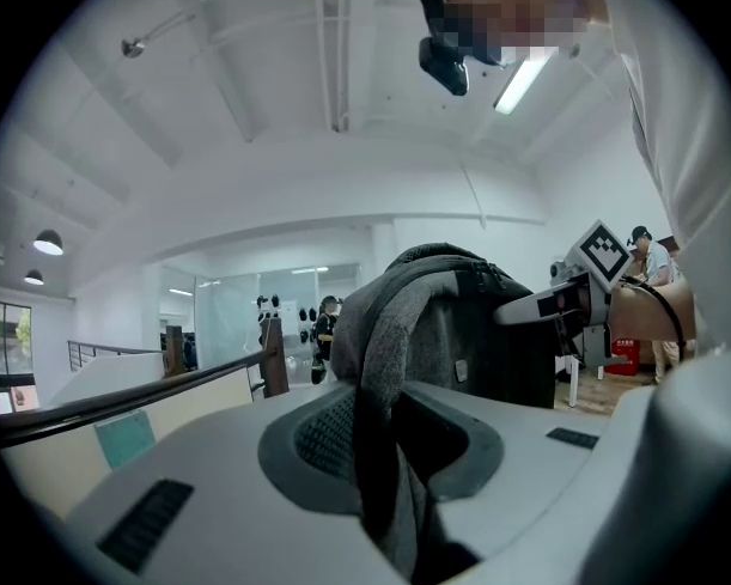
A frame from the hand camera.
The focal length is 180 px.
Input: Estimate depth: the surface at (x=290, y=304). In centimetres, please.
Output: 344.6 centimetres.
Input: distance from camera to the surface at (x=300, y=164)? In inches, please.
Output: 66.8 inches.
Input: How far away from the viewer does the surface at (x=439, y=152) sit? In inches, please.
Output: 71.8 inches.
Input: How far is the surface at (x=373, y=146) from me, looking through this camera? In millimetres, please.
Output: 1775 millimetres.
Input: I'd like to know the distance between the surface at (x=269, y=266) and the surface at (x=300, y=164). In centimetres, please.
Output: 234.5 centimetres.
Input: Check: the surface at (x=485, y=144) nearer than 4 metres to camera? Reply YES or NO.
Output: YES.
